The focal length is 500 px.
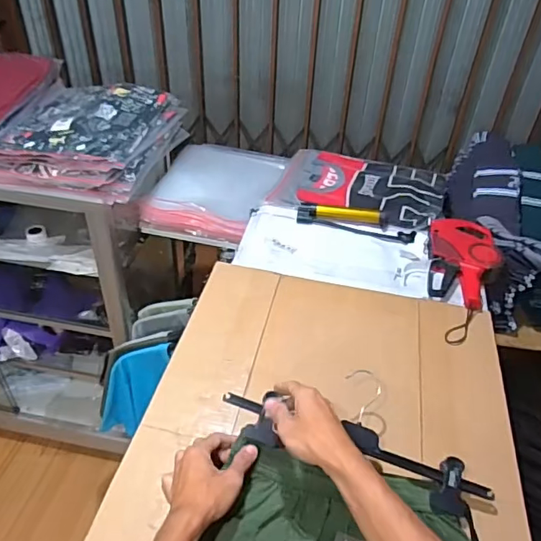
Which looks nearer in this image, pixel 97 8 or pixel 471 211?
pixel 471 211

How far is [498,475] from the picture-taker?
25.34 inches

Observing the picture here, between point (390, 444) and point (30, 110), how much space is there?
1031 millimetres

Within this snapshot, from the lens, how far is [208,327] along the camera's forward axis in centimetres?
80.3

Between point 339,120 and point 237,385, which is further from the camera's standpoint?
point 339,120

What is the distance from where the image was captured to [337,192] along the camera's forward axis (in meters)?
1.15

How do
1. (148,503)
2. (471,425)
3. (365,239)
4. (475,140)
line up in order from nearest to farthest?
(148,503)
(471,425)
(365,239)
(475,140)

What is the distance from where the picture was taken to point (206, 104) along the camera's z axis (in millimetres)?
2146

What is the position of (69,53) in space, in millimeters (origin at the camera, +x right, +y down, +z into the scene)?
(-879, -949, 2170)

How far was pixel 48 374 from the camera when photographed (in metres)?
1.70

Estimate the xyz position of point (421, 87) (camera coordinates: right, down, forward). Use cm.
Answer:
(58.6, -71.0, 192.7)

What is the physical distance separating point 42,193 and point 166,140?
331mm

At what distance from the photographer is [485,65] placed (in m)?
1.81

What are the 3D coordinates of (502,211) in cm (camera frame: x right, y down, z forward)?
(52.4, -13.3, 112.1)

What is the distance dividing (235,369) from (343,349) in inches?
6.83

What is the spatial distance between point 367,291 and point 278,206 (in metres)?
0.30

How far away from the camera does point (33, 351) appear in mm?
1464

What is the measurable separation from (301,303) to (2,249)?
31.69 inches

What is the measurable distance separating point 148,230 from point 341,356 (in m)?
0.62

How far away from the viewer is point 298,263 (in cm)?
95.9

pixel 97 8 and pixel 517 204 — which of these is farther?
pixel 97 8

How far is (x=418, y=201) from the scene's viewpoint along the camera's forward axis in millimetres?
1112

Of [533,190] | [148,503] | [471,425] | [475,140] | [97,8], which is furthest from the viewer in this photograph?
[97,8]
